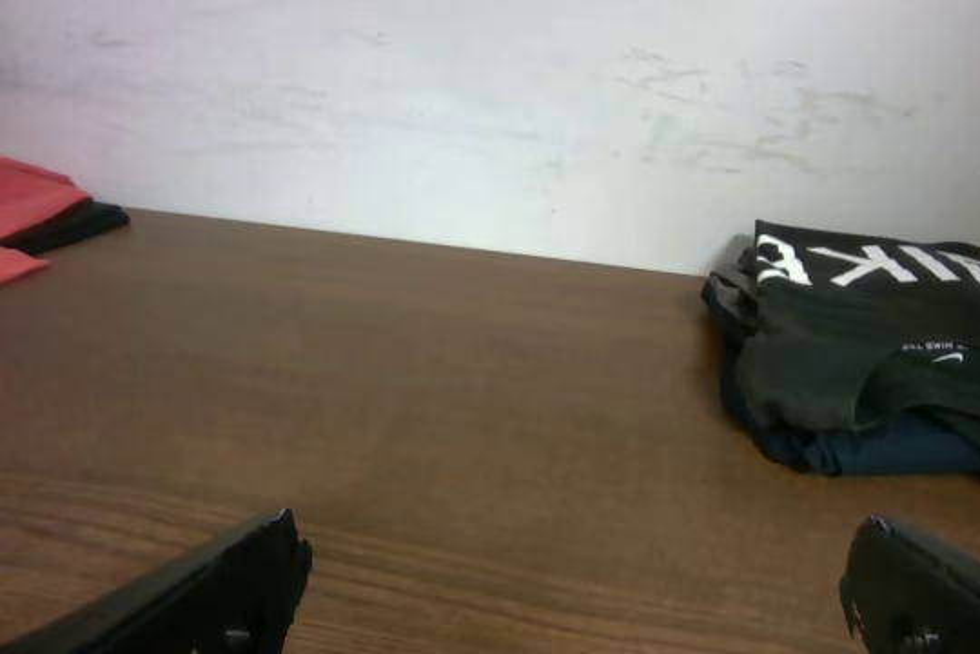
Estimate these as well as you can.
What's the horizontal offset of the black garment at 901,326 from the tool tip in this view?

0.217 metres to the right

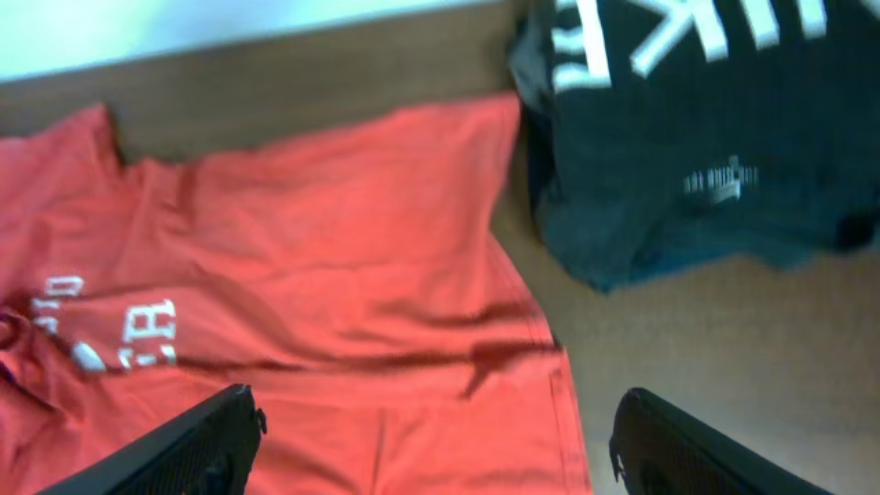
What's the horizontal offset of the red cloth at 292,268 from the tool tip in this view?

0.136 metres to the left

